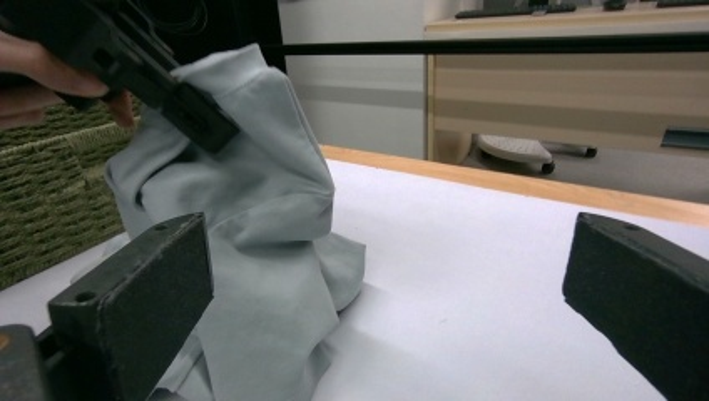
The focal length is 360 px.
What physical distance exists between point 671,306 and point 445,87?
1.481 meters

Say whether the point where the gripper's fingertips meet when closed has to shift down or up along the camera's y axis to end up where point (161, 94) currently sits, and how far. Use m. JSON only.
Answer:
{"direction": "up", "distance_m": 0.064}

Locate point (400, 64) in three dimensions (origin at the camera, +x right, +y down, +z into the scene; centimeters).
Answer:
(18.4, -53.8, 143.7)

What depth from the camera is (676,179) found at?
1.597m

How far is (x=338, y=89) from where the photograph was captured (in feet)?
5.348

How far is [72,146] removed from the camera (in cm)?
35.9

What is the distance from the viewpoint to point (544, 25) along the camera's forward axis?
1.152 m

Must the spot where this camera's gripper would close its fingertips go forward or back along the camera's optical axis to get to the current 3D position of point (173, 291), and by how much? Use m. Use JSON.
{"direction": "back", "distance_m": 0.037}

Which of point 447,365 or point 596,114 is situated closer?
point 447,365

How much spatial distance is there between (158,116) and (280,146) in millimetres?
76

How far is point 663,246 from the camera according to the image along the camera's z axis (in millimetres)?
73

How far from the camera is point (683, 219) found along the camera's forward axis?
369 millimetres

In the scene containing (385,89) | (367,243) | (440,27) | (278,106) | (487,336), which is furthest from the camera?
(385,89)

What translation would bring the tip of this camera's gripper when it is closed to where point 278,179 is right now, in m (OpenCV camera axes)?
(-0.056, -0.019, 0.113)

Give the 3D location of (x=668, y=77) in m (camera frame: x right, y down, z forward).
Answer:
(0.921, -0.359, 1.059)

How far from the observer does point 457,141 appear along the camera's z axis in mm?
1814

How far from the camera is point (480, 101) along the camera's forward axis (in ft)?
4.571

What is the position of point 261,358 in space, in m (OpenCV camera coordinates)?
(-0.051, 0.088, 0.201)

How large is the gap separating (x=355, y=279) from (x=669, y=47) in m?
0.963

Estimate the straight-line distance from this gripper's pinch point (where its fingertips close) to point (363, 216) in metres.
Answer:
0.288

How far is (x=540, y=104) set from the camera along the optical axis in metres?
1.284

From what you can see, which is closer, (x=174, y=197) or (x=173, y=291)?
(x=173, y=291)

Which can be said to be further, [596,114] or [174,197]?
[596,114]

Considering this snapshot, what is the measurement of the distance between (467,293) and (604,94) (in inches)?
47.66

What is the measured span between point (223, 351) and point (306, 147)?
12.5 centimetres

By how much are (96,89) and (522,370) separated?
29.1 centimetres

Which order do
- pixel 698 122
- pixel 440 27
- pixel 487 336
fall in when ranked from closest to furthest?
pixel 487 336
pixel 698 122
pixel 440 27
